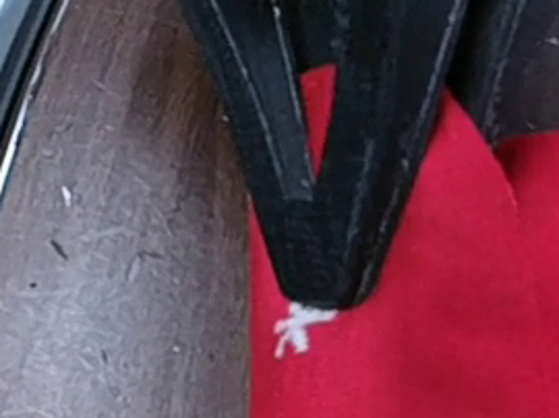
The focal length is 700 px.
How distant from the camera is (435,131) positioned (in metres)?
0.10

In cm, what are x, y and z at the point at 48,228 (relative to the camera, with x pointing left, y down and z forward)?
(4.5, 0.4, 13.3)

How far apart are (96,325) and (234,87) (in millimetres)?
50

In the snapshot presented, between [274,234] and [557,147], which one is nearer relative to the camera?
[274,234]

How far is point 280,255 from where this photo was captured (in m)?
0.11

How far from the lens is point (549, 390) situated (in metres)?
0.12

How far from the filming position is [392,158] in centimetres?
9.2

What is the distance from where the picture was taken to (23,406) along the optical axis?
118mm

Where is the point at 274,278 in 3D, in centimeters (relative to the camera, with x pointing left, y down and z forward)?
(0.1, 1.1, 10.9)

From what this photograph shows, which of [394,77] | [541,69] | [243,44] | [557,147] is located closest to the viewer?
[394,77]

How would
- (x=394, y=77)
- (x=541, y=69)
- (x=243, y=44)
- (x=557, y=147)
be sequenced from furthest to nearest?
(x=541, y=69) > (x=557, y=147) > (x=243, y=44) > (x=394, y=77)

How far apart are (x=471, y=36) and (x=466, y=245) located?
31 mm

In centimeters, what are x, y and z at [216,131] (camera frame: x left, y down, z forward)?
(1.3, -1.6, 14.4)

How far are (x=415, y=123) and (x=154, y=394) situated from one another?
0.07m

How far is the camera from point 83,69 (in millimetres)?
149

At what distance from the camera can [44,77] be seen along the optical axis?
14.8cm

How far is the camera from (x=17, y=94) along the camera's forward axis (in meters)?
0.15

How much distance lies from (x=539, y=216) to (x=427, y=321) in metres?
0.05

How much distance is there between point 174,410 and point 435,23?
0.08 metres

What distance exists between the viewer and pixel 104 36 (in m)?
0.15

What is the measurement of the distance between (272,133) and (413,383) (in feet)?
0.14

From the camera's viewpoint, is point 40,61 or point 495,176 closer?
point 495,176

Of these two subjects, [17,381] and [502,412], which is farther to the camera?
[17,381]
